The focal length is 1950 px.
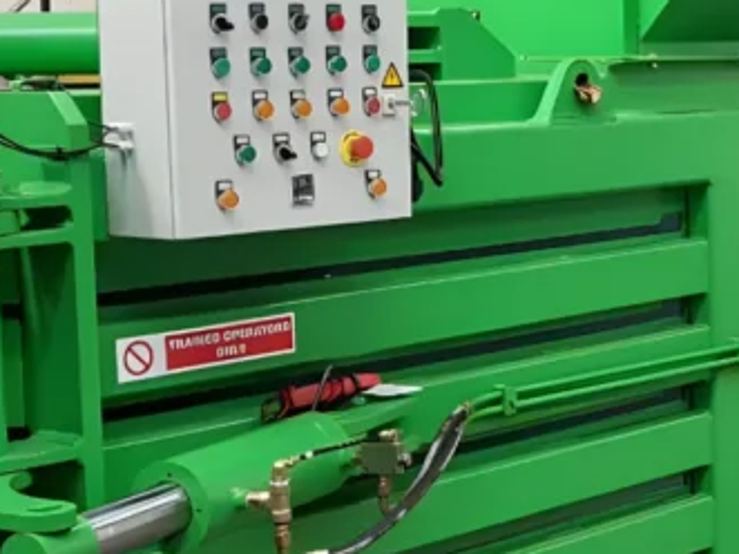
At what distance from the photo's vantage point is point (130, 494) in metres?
2.61

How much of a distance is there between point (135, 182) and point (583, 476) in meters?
1.06

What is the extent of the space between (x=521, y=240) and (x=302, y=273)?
43 cm

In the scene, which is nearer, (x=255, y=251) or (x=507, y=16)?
(x=255, y=251)

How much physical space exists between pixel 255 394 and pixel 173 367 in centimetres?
19

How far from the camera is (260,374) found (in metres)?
2.87

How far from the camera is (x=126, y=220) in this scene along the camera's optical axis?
2591 mm

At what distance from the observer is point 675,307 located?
3.49m

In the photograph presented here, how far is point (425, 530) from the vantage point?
9.97 feet

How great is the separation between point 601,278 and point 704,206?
1.06 ft

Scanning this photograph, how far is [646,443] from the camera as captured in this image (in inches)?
133

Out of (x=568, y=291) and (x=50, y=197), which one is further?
(x=568, y=291)

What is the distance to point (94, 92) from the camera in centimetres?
273

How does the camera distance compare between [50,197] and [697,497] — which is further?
[697,497]

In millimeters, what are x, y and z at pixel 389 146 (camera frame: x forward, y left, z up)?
(2773, -30, 184)

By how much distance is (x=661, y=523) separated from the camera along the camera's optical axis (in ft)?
11.3

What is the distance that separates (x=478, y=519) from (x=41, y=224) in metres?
0.92

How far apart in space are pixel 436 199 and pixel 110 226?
548 millimetres

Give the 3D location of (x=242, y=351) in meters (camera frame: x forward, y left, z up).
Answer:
(2.80, 0.17, -0.10)

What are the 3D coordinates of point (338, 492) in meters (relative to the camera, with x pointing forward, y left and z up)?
(2.93, 0.04, -0.32)

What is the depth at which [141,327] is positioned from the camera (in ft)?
8.82
